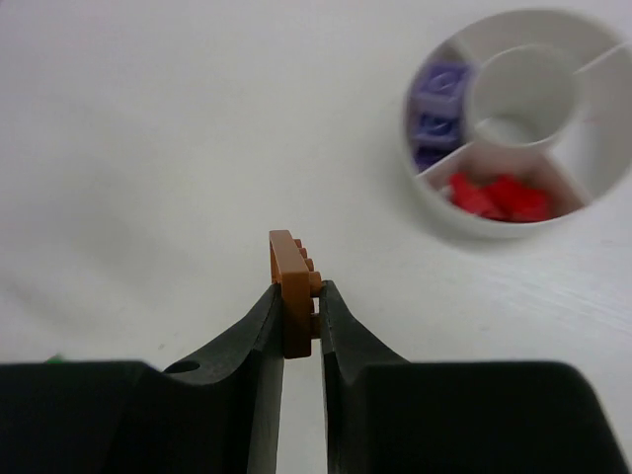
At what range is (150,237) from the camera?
1.464 feet

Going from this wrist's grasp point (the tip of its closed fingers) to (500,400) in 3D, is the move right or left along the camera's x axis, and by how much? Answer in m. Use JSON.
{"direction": "right", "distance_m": 0.020}

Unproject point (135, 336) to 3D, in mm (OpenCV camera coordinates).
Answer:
(-204, 108, 434)

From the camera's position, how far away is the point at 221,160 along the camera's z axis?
0.430 m

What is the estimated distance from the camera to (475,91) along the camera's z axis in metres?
0.247

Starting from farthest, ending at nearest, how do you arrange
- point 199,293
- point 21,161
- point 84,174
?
1. point 21,161
2. point 84,174
3. point 199,293

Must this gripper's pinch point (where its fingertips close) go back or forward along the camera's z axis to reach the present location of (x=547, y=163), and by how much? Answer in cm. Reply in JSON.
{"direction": "forward", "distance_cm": 9.2}

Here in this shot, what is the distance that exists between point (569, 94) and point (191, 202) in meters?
0.359

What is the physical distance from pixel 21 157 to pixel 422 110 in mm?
551

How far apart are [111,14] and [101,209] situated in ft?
0.885

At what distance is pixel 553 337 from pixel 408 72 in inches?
10.55

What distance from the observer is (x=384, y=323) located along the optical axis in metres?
0.350

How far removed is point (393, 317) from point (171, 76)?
38.2cm

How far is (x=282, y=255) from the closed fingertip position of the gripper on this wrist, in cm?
1.8

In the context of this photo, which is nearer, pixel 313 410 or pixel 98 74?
pixel 313 410

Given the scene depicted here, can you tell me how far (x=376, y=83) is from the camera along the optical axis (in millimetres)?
384

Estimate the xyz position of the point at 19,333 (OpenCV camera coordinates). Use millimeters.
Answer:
(-382, 119, 493)

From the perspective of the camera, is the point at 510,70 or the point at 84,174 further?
the point at 84,174

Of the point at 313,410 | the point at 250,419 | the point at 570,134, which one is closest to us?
the point at 250,419

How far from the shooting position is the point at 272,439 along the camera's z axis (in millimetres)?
93

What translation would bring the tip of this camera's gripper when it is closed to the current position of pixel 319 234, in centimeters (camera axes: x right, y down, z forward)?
(0.6, -2.4, 23.2)

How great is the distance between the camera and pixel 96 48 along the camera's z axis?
518 mm

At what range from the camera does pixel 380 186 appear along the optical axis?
0.369m

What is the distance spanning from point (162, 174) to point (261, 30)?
199 mm

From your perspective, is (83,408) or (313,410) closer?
(83,408)

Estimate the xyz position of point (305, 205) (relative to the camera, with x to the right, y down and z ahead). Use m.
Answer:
(-0.012, -0.034, 0.390)

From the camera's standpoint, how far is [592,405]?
0.104 ft
